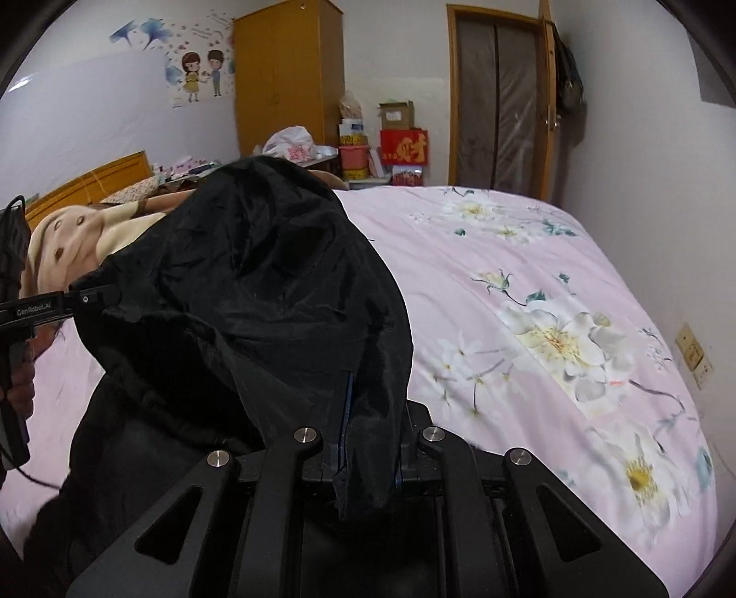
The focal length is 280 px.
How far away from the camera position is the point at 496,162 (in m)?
2.323

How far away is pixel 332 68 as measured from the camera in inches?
66.12

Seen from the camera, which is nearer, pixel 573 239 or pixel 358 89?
pixel 573 239

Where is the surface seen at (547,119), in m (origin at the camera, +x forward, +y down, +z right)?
(1.218, -1.181, 1.130)

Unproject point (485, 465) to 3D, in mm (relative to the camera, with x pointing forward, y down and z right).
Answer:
(65, 44, 33)

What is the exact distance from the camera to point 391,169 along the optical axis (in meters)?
2.242

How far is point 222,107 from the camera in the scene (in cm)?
165.8

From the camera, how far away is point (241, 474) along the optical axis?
0.062 meters

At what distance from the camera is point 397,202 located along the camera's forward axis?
2.680 feet

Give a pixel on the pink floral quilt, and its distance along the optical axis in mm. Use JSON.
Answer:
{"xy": [529, 285], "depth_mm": 413}

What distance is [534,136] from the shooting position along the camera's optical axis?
2.037m

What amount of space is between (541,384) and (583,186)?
6.671 feet

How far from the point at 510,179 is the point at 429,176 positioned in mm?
881

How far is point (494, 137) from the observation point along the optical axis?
2.173 meters

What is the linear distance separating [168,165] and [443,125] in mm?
2193

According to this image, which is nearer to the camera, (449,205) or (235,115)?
(449,205)

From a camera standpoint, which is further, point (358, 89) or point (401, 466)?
point (358, 89)

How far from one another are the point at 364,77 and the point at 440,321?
2.561m
